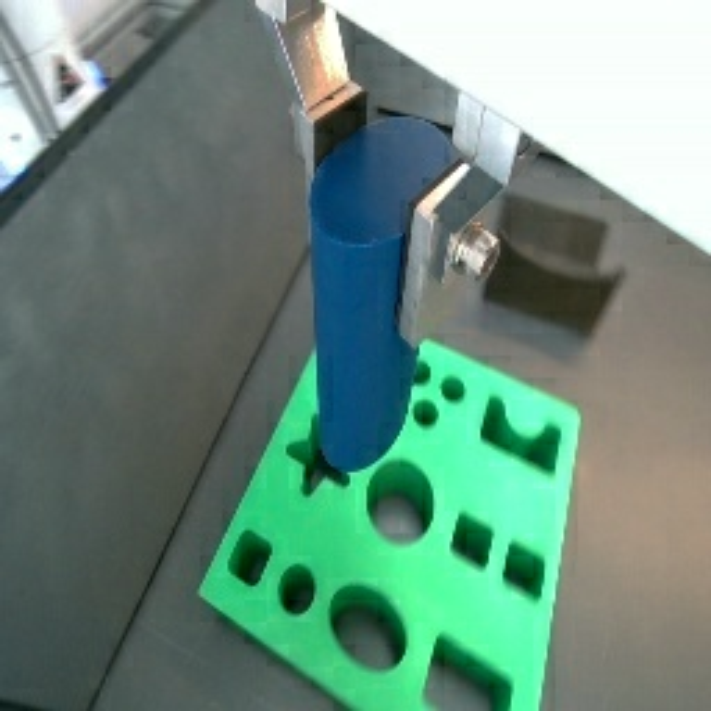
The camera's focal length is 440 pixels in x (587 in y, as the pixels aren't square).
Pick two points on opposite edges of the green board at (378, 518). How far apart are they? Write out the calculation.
True span ≈ 22.7 cm
Opposite edges: (262, 463), (553, 601)
Apparent span = √((553 − 262)² + (601 − 463)²) = 322 px
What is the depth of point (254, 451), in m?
0.41
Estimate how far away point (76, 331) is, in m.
0.34
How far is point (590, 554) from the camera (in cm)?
36.3
